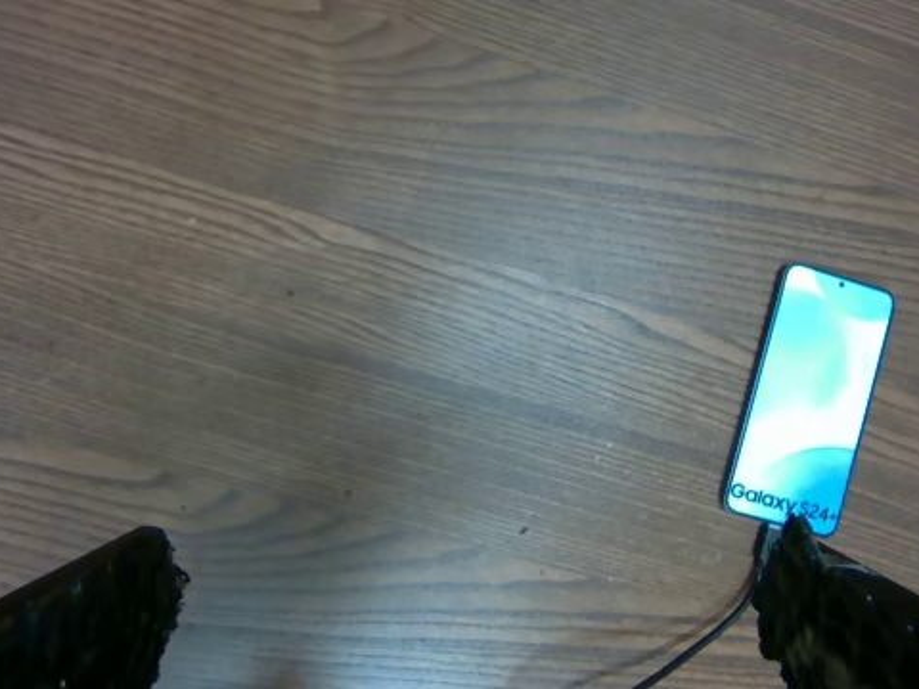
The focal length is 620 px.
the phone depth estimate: 380 mm
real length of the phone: 156 mm
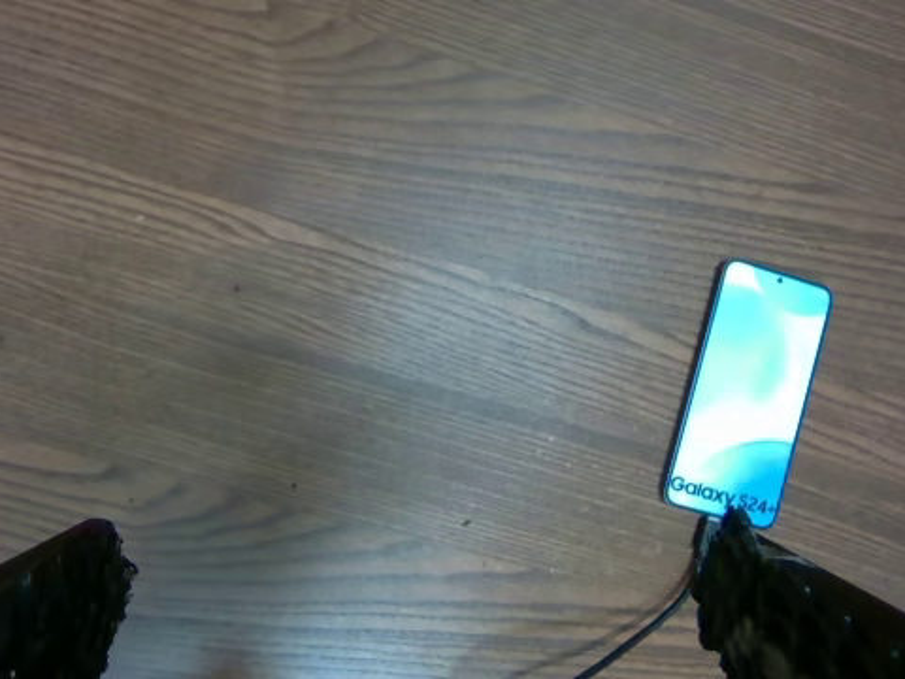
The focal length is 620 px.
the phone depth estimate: 380 mm
